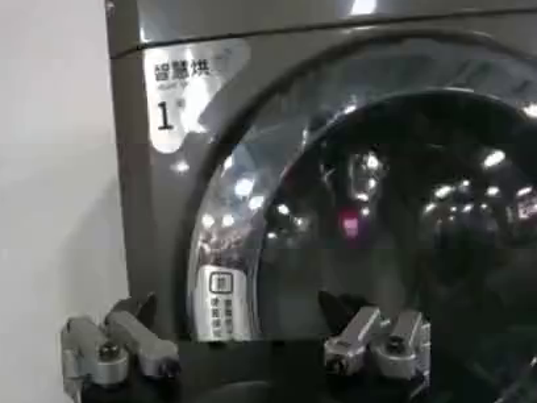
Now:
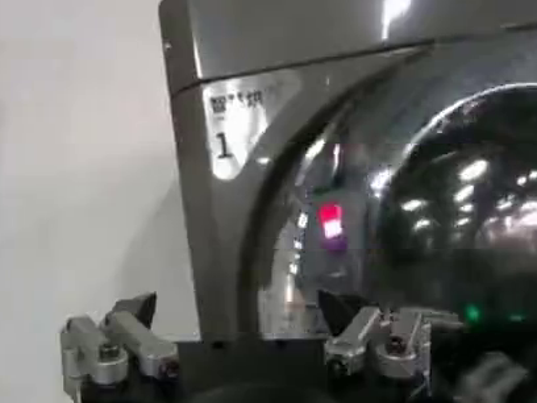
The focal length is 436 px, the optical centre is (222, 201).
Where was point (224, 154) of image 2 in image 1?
[164, 126]
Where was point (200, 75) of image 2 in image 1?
[143, 39]
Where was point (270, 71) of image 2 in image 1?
[218, 40]
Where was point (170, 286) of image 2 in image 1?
[117, 272]
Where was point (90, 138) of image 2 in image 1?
[38, 113]
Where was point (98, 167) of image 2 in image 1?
[45, 144]
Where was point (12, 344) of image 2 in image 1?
out of view
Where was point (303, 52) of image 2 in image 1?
[255, 21]
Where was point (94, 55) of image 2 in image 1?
[46, 25]
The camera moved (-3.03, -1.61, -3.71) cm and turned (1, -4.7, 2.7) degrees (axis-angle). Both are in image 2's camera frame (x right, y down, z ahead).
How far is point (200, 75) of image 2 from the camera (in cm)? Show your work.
Match in image 1: (143, 39)
Lens distortion: small
Without the rotation = (143, 39) rotated by (-1, 4.7, -2.7) degrees = (173, 52)
Parallax in x = 173 − 200 = -27 px
Pixels from centre = 173 − 222 = -49 px
Depth = (focal length × move right − pixels from centre × move ahead) / parallax = (436 × (-3.03) − (-49) × (-3.71)) / (-27) = (-1321.08 − 181.79) / (-27) = -1502.87 / (-27) = 55.7 cm
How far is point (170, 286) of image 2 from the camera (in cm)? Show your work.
Match in image 1: (117, 272)
Lens distortion: small
Without the rotation = (117, 272) rotated by (-1, 4.7, -2.7) degrees = (157, 283)
Parallax in x = 157 − 170 = -13 px
Pixels from centre = 157 − 222 = -65 px
Depth = (focal length × move right − pixels from centre × move ahead) / parallax = (436 × (-3.03) − (-65) × (-3.71)) / (-13) = (-1321.08 − 241.15) / (-13) = -1562.23 / (-13) = 120.2 cm
